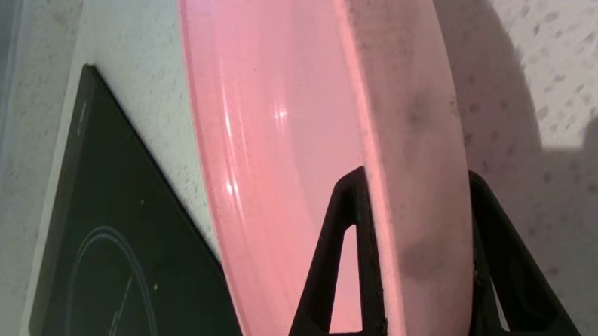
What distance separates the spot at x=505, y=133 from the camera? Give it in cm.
about 15.3 centimetres
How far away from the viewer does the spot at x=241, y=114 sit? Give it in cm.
about 23.7 centimetres
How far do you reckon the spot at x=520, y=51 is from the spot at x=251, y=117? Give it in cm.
about 12.5 centimetres
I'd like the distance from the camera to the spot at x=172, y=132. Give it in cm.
about 35.3 centimetres
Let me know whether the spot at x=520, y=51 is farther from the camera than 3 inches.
yes
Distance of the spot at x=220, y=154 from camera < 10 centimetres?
no
